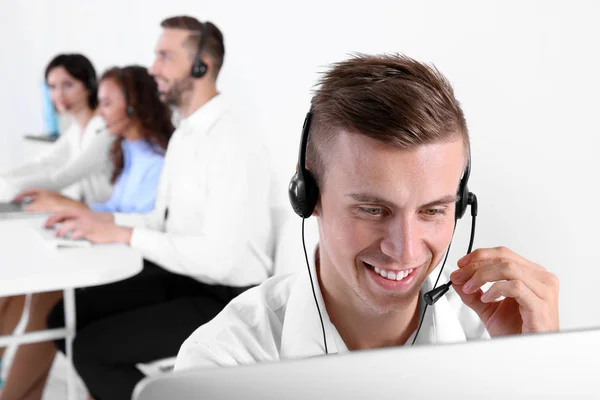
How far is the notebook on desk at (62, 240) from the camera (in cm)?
152.5
